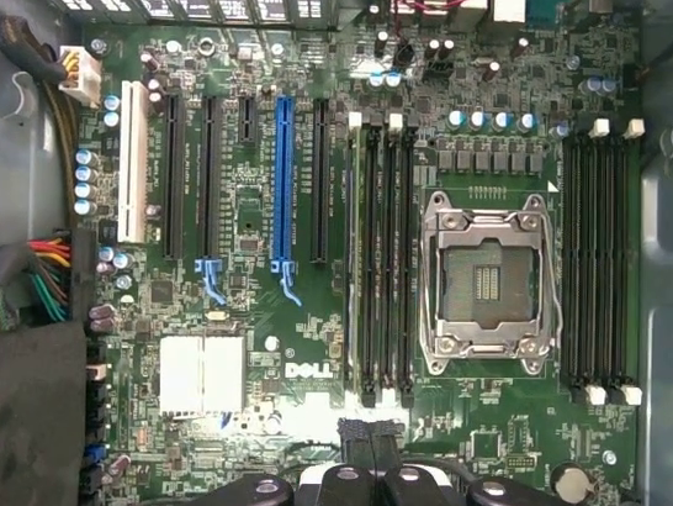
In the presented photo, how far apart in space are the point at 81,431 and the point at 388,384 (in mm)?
160

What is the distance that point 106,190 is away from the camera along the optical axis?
0.271m

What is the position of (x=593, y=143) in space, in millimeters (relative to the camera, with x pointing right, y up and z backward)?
(146, 62, -272)

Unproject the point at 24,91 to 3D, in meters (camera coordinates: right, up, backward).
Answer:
(-0.146, 0.075, -0.227)

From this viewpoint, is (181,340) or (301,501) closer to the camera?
(301,501)

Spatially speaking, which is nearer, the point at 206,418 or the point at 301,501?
the point at 301,501

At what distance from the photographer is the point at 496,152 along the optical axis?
27.1 cm

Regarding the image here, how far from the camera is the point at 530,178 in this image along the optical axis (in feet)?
0.911

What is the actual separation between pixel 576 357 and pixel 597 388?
0.020m

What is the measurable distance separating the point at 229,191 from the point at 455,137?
0.433ft

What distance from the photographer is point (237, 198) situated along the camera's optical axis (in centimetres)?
27.4

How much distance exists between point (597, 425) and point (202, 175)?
10.48 inches

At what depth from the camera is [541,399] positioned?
275mm

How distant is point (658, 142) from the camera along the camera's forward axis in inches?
10.51

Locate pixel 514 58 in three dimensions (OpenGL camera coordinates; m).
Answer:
(0.103, 0.113, -0.279)

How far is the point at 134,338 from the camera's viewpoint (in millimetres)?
271

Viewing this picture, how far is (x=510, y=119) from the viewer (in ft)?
0.912

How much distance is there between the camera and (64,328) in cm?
22.8

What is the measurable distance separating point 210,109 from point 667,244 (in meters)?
0.262

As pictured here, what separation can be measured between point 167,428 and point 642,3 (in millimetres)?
363

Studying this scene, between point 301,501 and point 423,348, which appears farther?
point 423,348
